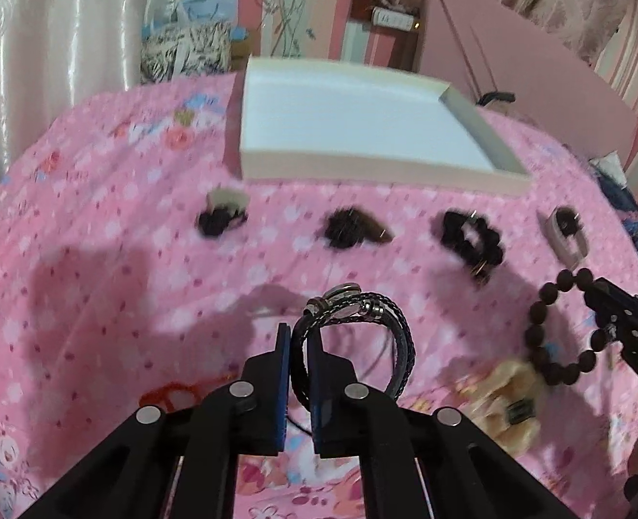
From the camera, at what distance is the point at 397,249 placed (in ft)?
0.75

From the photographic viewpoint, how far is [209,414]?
6.5cm

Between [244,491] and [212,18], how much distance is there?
103.6 cm

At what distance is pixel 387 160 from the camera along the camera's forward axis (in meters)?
0.24

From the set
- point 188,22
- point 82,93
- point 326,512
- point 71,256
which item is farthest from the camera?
point 188,22

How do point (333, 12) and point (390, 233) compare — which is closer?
point (390, 233)

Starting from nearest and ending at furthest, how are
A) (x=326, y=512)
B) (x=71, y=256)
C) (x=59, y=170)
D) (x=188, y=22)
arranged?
(x=326, y=512)
(x=71, y=256)
(x=59, y=170)
(x=188, y=22)

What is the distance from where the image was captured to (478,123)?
1.176 ft

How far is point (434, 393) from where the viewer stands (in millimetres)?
165

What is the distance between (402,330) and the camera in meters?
0.14

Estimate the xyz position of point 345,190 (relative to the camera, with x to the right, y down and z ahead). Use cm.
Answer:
(2.4, -6.0, 25.6)

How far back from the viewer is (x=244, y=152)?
21.7 centimetres

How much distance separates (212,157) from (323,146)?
110 mm

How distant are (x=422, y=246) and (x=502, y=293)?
0.274ft

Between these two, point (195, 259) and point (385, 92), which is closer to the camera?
point (195, 259)

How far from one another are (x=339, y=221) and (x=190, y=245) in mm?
109

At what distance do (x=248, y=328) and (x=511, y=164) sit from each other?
1.182 ft

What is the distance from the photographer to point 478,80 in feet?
2.83

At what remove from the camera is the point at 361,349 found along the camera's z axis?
0.18 meters

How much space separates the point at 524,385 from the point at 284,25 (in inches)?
42.77

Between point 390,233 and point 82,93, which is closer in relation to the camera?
point 390,233

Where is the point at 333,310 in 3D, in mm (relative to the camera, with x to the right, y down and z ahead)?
(6, 21, 125)

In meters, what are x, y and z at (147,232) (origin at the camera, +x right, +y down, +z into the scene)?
(-0.126, -0.020, 0.194)
